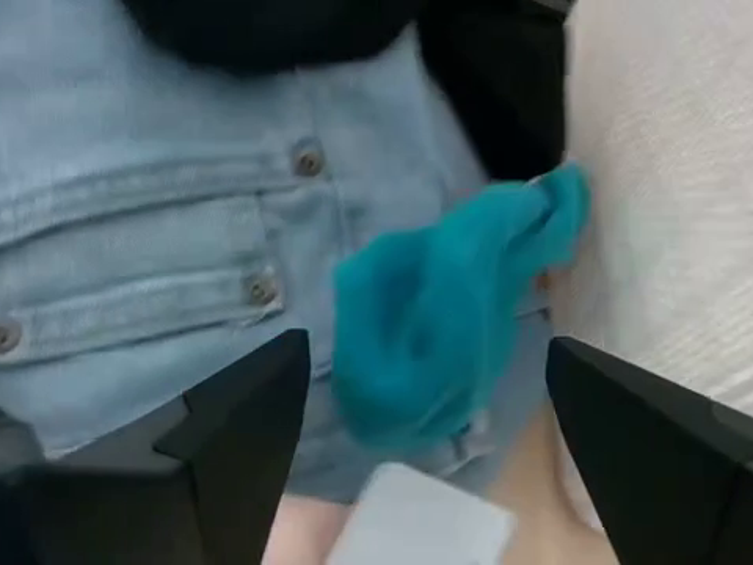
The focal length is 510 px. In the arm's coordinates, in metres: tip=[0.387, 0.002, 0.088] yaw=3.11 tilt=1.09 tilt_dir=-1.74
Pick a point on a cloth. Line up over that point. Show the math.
Cloth: at (435, 283)
Going straight down, the gripper lands at: (376, 445)
Error right in the image ≈ 0.006 m
Error up in the image ≈ 0.028 m
Image right, in the arm's axes = (cos(yaw), sin(yaw)) = (cos(3.11), sin(3.11)) = (-1.000, 0.032)
Image up, in the arm's axes = (-sin(yaw), cos(yaw)) = (-0.032, -1.000)
Move = error right × image right + error up × image up = 0.006 × (-1.000, 0.032) + 0.028 × (-0.032, -1.000) = (-0.007, -0.028) m
Target = tip + move = (0.387, 0.002) + (-0.007, -0.028) = (0.380, -0.026) m
Distance to move = √((-0.007)² + (-0.028)²) = 0.029 m
Lined up already (within 0.02 m)? 0.029 ≥ 0.02, so no
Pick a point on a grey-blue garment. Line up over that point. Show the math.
Grey-blue garment: at (118, 233)
Going straight down, the gripper lands at: (376, 445)
Error right in the image ≈ -0.082 m
Error up in the image ≈ 0.050 m
Image right, in the arm's axes = (cos(yaw), sin(yaw)) = (cos(3.11), sin(3.11)) = (-1.000, 0.032)
Image up, in the arm's axes = (-sin(yaw), cos(yaw)) = (-0.032, -1.000)
Move = error right × image right + error up × image up = -0.082 × (-1.000, 0.032) + 0.050 × (-0.032, -1.000) = (0.080, -0.053) m
Target = tip + move = (0.387, 0.002) + (0.080, -0.053) = (0.467, -0.051) m
Distance to move = √(0.080² + (-0.053)²) = 0.096 m
Lined up already (within 0.02 m)? 0.096 ≥ 0.02, so no
